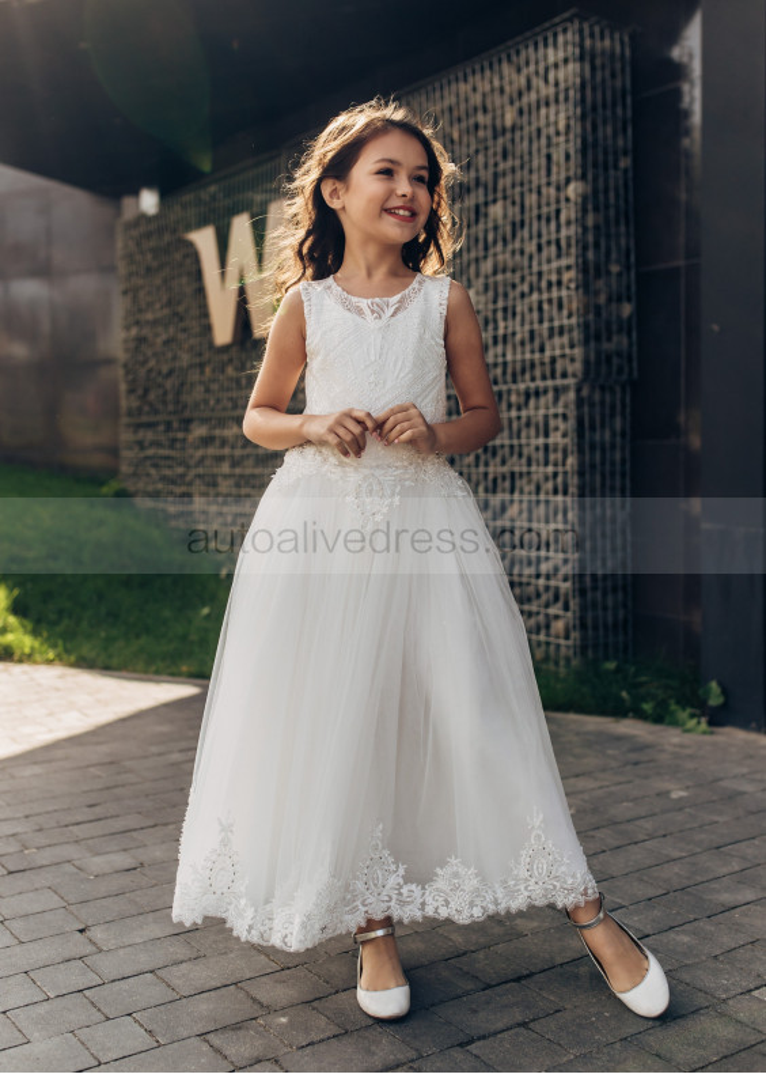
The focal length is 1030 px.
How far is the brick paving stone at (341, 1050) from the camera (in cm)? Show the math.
Edge pixels: (278, 1061), (415, 1051)
Physical size ≈ 27.8 cm
Size in pixels = √((415 − 278)² + (1061 − 1051)²) = 137 px
Depth = focal length × physical size ÷ size in pixels = 1030 × 27.8 ÷ 137 = 209.0 cm
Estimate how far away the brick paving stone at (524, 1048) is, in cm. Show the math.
Edge pixels: (468, 1047), (569, 1057)
Physical size ≈ 20.7 cm
Size in pixels = √((569 − 468)² + (1057 − 1047)²) = 101 px
Depth = focal length × physical size ÷ size in pixels = 1030 × 20.7 ÷ 101 = 211.1 cm
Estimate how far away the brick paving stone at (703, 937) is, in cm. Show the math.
Edge pixels: (660, 959), (765, 929)
Physical size ≈ 27.9 cm
Size in pixels = √((765 − 660)² + (959 − 929)²) = 109 px
Depth = focal length × physical size ÷ size in pixels = 1030 × 27.9 ÷ 109 = 263.6 cm
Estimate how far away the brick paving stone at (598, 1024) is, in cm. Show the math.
Edge pixels: (530, 1025), (651, 1025)
Physical size ≈ 25.9 cm
Size in pixels = 651 − 530 = 121 px
Depth = focal length × physical size ÷ size in pixels = 1030 × 25.9 ÷ 121 = 220.5 cm
